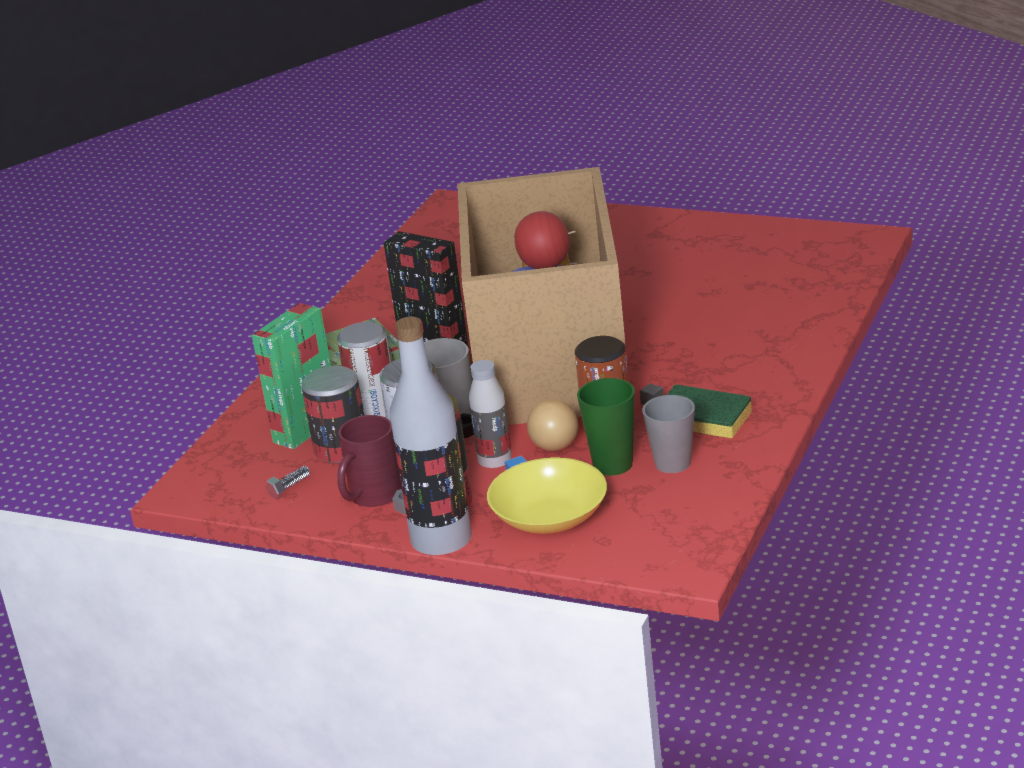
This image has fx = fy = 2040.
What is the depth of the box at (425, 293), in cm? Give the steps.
Real span ≈ 15.2 cm
Edge pixels: (418, 235), (432, 339)
Apparent span = sqrt((432 - 418)^2 + (339 - 235)^2) = 105 px
Distance = focal length * real span / apparent span = 2040 * 15.2 / 105 = 295.3 cm
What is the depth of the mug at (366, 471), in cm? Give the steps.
Real span ≈ 11.5 cm
Edge pixels: (358, 417), (372, 506)
Apparent span = sqrt((372 - 358)^2 + (506 - 417)^2) = 90 px
Distance = focal length * real span / apparent span = 2040 * 11.5 / 90 = 260.7 cm
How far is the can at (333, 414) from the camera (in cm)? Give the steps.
Real span ≈ 7.2 cm
Edge pixels: (307, 419), (362, 409)
Apparent span = sqrt((362 - 307)^2 + (419 - 409)^2) = 56 px
Distance = focal length * real span / apparent span = 2040 * 7.2 / 56 = 262.3 cm
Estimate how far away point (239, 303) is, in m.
4.64
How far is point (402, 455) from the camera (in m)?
2.42
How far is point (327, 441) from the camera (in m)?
2.66
